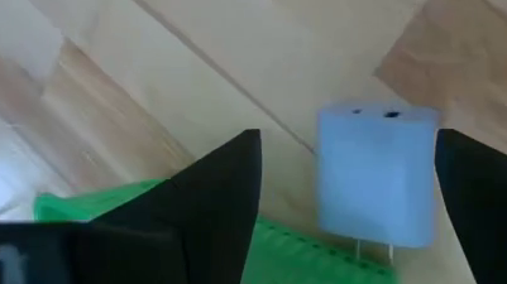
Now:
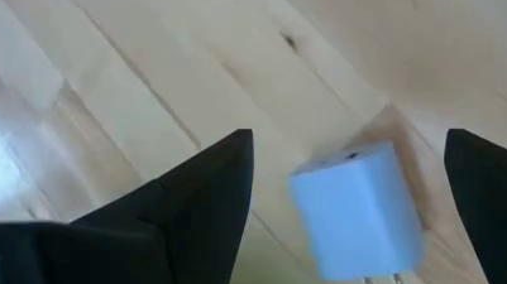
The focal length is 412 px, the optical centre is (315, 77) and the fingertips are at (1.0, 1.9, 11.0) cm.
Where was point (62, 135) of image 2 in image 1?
[71, 103]
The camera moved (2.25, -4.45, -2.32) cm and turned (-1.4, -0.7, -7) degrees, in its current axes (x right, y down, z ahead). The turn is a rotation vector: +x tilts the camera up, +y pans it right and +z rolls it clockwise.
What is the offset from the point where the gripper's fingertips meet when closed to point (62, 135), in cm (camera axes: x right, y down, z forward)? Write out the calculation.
Same point in image 1: (71, 103)
Lens distortion: small
Without the rotation = (71, 103) rotated by (1.4, 0.7, 7) degrees = (77, 63)
Shift in y = 63 − 135 = -72 px
Pixels from centre = 63 − 77 = -14 px
Depth = (focal length × move down − pixels from centre × move ahead) / shift = (412 × (-4.45) − (-14) × (-2.32)) / (-72) = (-1833.4 − 32.48) / (-72) = -1865.88 / (-72) = 25.9 cm
Right of the camera ≈ -16.1 cm
Down from the camera ≈ 3.7 cm
Offset = (right, down, depth) − fingertips = (-16.1, 3.7, 25.9) − (1.0, 1.9, 11.0) = (-17.1, 1.8, 14.9) cm
Between the fingers? no
